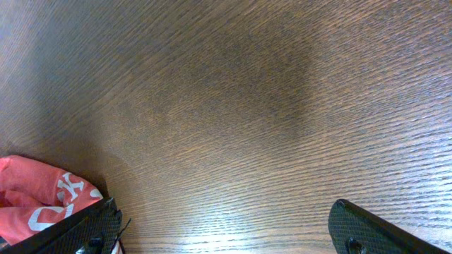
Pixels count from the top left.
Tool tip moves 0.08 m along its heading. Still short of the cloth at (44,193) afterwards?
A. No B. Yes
B
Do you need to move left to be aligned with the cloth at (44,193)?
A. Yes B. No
A
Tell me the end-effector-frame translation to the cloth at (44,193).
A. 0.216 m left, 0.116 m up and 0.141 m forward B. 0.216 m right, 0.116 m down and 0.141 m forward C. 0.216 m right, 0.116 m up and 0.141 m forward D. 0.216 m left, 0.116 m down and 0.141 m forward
D
